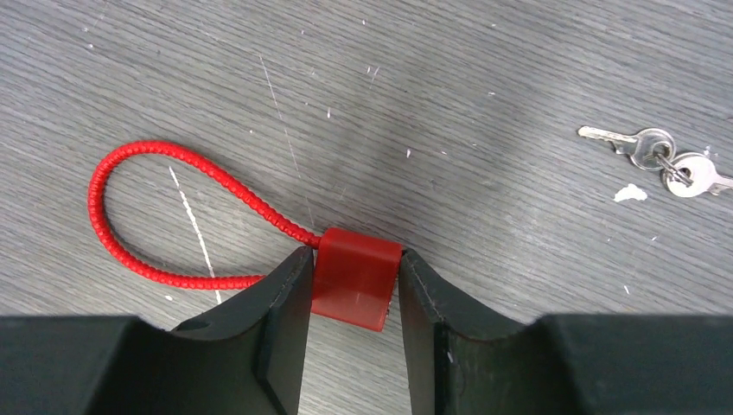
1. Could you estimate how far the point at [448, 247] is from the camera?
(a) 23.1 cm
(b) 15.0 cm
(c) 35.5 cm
(b) 15.0 cm
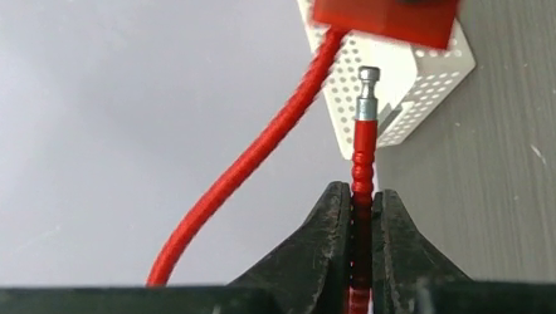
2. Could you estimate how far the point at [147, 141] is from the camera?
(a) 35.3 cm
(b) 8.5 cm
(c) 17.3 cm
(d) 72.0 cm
(d) 72.0 cm
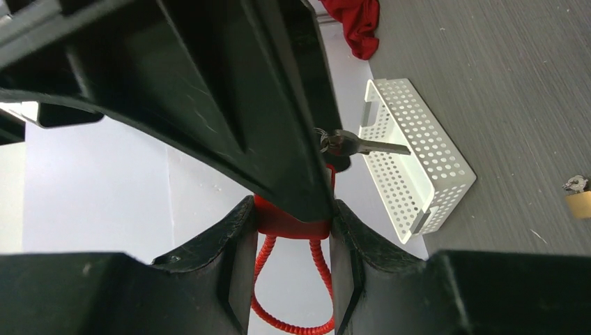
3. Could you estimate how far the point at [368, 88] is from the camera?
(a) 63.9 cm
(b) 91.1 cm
(a) 63.9 cm
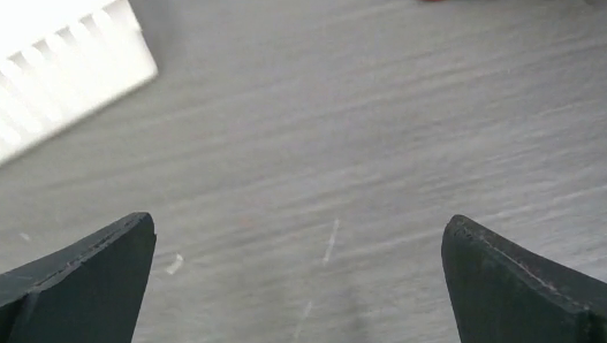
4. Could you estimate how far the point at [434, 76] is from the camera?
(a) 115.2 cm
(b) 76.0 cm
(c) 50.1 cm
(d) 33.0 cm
(d) 33.0 cm
